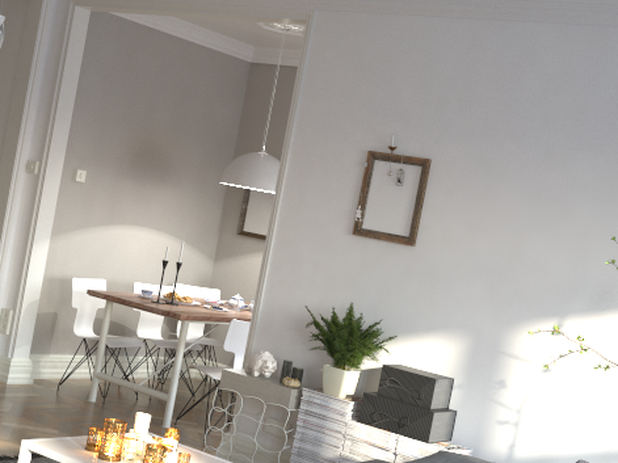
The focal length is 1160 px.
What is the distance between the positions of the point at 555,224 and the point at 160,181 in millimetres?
4072

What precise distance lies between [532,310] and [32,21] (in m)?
4.09

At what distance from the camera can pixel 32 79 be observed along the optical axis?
7.87 m

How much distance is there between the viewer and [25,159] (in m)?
7.93

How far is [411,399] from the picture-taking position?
5.88 meters

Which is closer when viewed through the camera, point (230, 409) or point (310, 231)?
point (310, 231)

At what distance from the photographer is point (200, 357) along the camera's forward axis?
971 centimetres

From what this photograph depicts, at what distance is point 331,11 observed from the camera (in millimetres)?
6648

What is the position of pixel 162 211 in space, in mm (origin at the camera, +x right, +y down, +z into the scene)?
(-1154, -154, 9114)

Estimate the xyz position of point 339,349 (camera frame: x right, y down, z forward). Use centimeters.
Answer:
(16, 62, 609)

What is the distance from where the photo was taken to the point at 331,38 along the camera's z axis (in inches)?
261

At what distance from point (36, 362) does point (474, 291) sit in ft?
12.0

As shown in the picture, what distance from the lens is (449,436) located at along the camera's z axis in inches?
233

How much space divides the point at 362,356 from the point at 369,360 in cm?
15

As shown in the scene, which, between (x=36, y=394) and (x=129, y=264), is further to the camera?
(x=129, y=264)

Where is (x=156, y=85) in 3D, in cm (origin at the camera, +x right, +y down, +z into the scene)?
(-116, -111, 885)

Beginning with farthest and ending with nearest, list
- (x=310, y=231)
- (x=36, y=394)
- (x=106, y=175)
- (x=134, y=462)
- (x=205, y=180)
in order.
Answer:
1. (x=205, y=180)
2. (x=106, y=175)
3. (x=36, y=394)
4. (x=310, y=231)
5. (x=134, y=462)

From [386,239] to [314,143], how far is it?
756mm

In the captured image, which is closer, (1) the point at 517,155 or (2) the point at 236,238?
(1) the point at 517,155

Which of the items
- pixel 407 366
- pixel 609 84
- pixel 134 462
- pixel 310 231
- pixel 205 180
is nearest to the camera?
pixel 134 462

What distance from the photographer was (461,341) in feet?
19.6

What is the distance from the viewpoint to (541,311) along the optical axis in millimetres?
5745

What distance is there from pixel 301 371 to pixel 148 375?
7.61 ft
